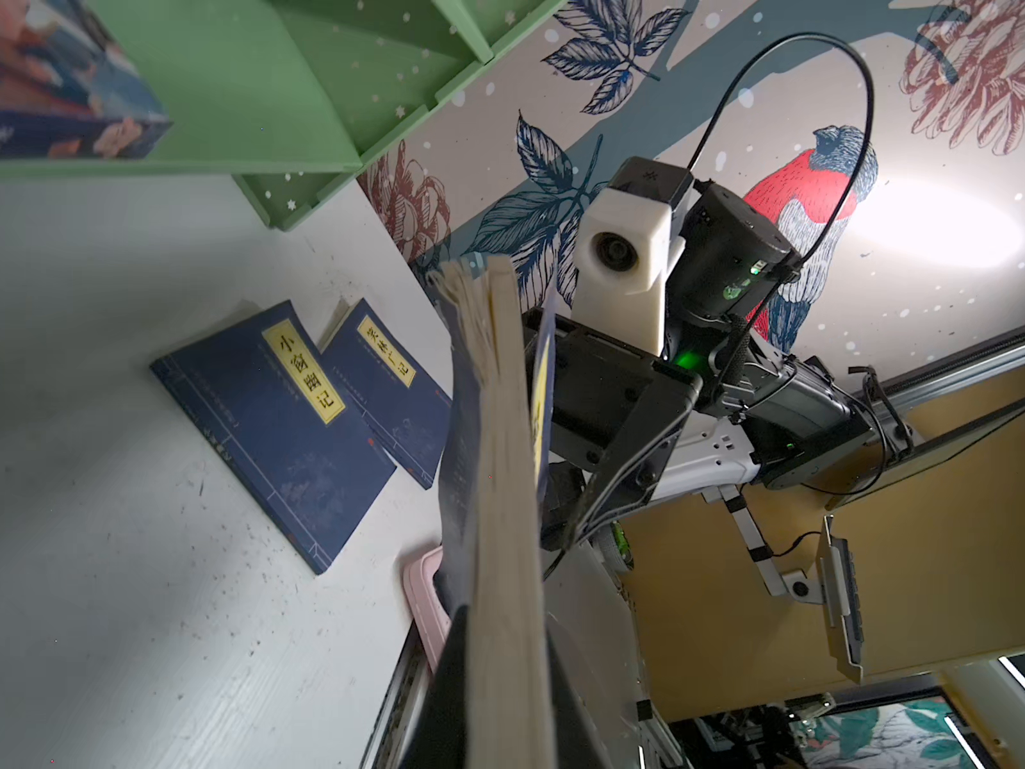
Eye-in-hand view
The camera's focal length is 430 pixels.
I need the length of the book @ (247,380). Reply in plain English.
From one end to the other, the book @ (247,380) is roughly 181 mm.
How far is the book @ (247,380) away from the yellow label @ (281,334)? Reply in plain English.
The vector from the book @ (247,380) to the yellow label @ (281,334) has a length of 57 mm.
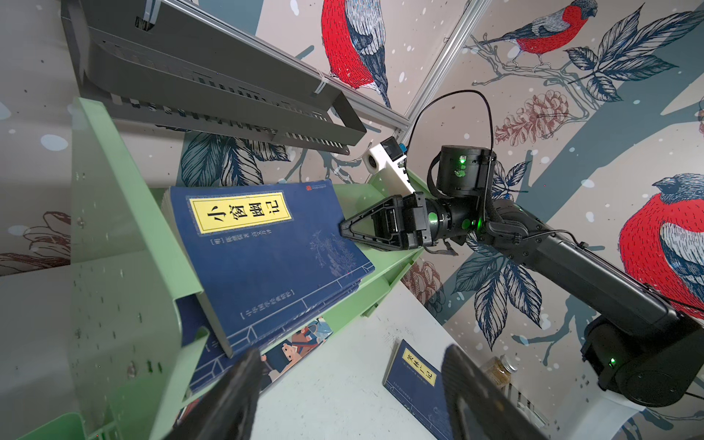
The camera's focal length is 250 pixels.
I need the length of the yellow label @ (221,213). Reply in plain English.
From one end to the other, the yellow label @ (221,213) is roughly 89 mm.
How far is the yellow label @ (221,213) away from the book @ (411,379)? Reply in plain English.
The vector from the yellow label @ (221,213) to the book @ (411,379) has a length of 566 mm.
